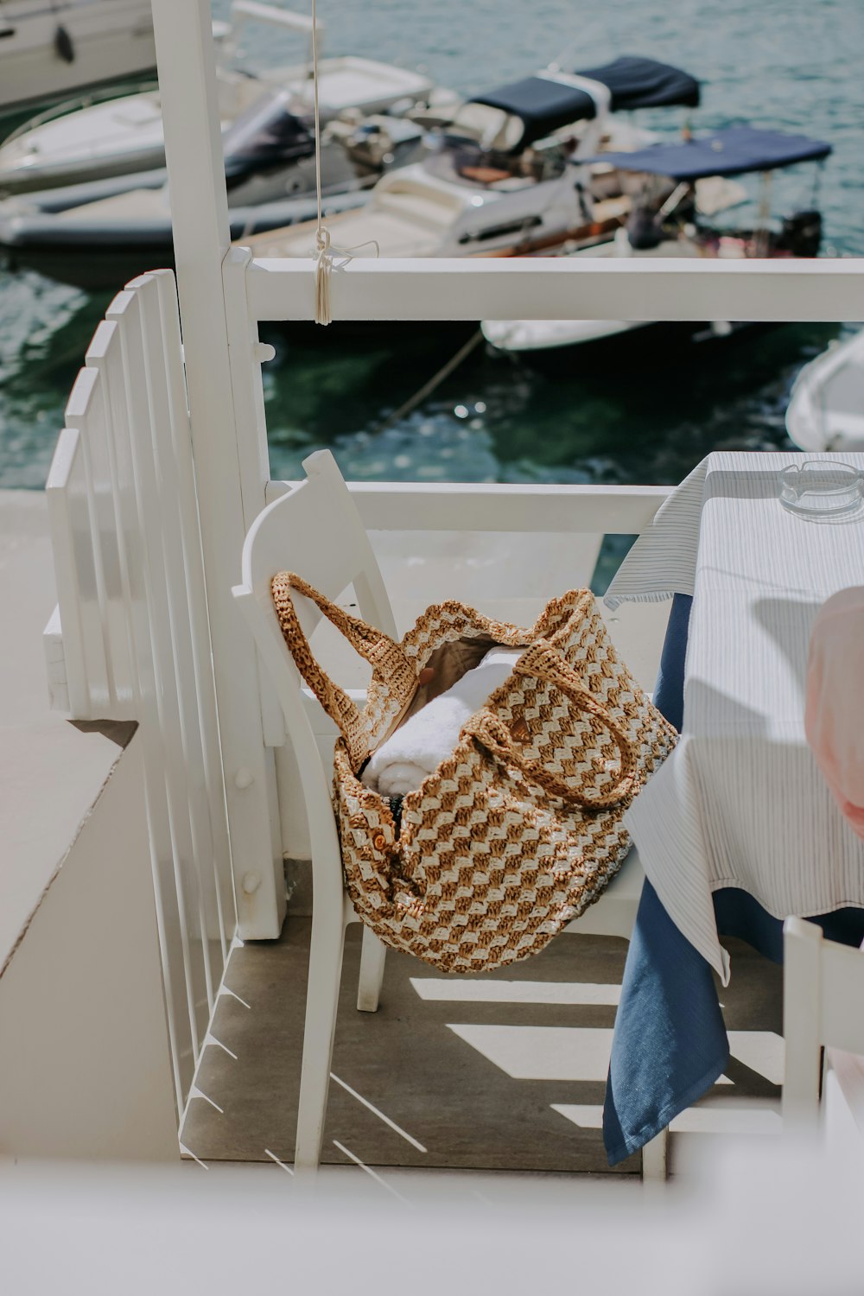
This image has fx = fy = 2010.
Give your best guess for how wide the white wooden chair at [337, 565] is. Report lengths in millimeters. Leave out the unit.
386
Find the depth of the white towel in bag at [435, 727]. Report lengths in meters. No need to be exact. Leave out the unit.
2.22
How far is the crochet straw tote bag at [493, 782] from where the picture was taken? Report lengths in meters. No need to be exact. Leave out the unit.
2.14
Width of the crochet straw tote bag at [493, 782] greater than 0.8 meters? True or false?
False.
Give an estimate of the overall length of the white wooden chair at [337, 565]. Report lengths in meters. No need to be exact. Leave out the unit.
0.90
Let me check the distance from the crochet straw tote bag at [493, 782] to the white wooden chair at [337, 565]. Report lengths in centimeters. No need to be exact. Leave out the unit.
38
